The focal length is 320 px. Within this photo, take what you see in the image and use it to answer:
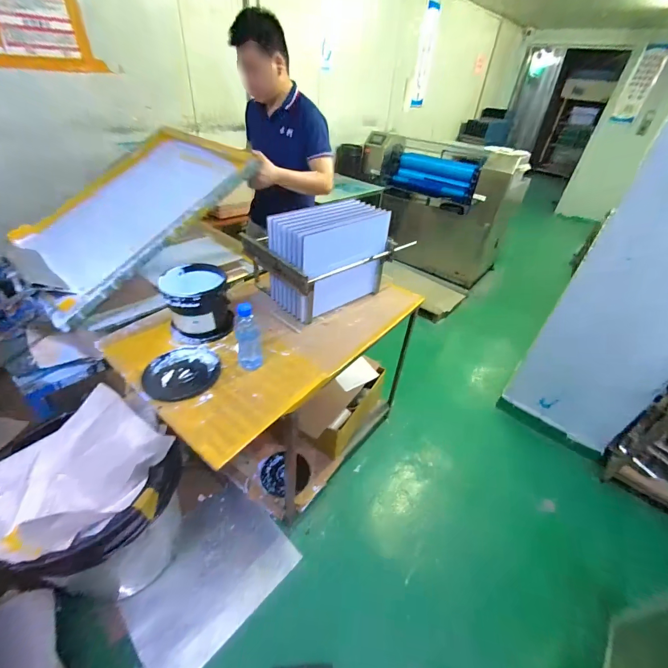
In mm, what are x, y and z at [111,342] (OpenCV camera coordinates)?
(-698, 26, 1017)

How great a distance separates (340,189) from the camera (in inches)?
106.19

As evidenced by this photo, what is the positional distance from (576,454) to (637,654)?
904 millimetres

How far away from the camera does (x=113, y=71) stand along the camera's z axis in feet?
5.650

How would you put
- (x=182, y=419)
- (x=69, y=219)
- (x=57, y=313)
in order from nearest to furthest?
(x=182, y=419), (x=57, y=313), (x=69, y=219)

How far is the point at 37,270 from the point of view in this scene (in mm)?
1096

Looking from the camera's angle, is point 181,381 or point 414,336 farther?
point 414,336

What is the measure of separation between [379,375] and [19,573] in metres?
1.383

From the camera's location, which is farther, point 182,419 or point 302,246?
point 302,246

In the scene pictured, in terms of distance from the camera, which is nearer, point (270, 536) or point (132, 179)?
point (270, 536)

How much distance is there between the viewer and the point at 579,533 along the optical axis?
176.1 cm

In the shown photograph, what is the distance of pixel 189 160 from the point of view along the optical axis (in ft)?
5.173

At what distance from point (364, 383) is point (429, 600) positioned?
922mm

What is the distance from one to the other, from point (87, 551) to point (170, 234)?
953 millimetres

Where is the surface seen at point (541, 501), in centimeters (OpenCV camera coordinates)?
(122.9, 99.2, 192.0)

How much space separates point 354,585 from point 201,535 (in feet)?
2.257

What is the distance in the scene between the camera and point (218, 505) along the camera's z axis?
1.432 meters

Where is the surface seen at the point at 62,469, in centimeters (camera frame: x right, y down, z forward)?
(-77.7, 38.8, 92.8)

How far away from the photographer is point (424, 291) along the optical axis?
273.0cm

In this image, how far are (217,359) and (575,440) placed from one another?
1.888 metres

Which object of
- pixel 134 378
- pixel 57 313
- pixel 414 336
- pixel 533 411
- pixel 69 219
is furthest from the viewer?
pixel 414 336

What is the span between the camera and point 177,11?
1.809 meters

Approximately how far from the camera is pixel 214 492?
1.455m
